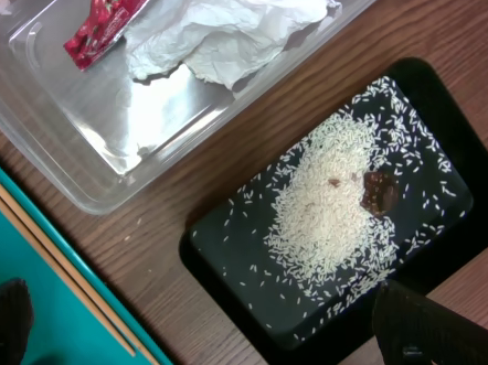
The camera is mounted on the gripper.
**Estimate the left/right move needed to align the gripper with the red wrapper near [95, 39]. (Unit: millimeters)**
Left by 89 mm

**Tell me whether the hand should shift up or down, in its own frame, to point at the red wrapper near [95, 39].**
Up

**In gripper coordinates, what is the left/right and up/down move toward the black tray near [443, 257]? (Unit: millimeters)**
Right by 237 mm / down by 153 mm

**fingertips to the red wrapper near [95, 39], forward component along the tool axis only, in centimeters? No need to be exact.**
Approximately 24 cm

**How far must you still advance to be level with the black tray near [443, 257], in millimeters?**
Approximately 212 mm

